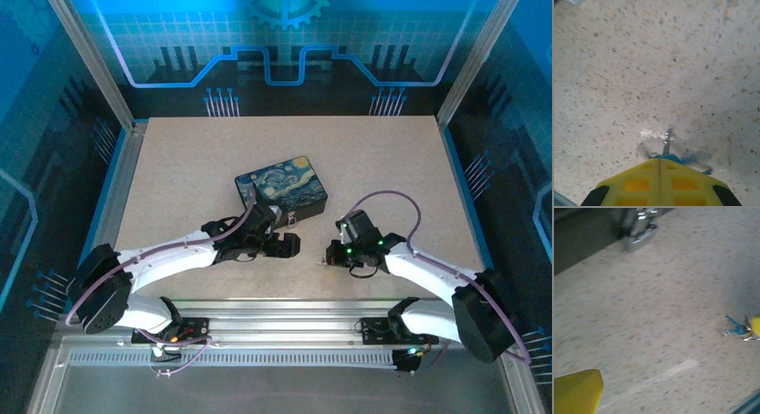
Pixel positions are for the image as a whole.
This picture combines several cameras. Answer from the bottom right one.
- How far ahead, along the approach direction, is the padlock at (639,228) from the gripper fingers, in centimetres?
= 8.7
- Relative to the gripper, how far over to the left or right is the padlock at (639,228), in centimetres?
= 3.7 left
